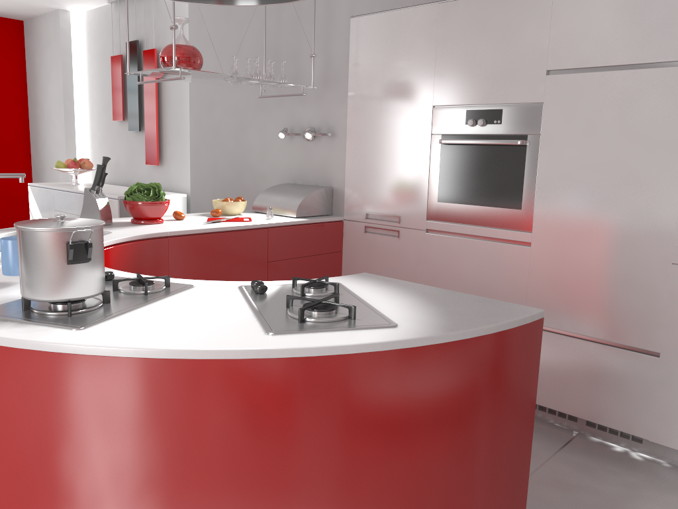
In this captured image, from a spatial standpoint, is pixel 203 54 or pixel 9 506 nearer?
pixel 9 506

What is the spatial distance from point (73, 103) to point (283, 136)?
3.55 metres

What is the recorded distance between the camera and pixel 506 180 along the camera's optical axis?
2833mm

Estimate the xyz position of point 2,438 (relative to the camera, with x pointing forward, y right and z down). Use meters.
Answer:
(1.21, -0.69, 0.38)

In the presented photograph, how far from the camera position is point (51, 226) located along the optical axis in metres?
1.26

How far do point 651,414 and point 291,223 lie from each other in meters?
1.96

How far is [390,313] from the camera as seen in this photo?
4.67 feet

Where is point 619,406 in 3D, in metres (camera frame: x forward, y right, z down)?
(2.58, 1.23, 0.67)

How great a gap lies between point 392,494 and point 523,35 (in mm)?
2207

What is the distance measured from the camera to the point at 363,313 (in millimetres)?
1402

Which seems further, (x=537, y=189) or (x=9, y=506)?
(x=537, y=189)

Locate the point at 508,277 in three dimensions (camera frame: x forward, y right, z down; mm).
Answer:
(2874, 831, 112)

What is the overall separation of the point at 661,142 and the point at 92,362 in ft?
7.39

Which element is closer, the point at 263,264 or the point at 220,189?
the point at 263,264

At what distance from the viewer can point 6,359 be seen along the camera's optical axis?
1171mm

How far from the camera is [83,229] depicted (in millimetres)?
1289

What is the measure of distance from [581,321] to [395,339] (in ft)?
5.68

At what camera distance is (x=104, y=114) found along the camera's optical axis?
5.93 m

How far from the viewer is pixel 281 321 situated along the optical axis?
1309 mm

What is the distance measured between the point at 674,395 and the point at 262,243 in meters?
2.03

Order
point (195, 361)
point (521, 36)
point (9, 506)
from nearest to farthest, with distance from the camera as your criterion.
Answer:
1. point (195, 361)
2. point (9, 506)
3. point (521, 36)

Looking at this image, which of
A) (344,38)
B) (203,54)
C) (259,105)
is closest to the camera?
(344,38)

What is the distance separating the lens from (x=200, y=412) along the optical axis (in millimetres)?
1150
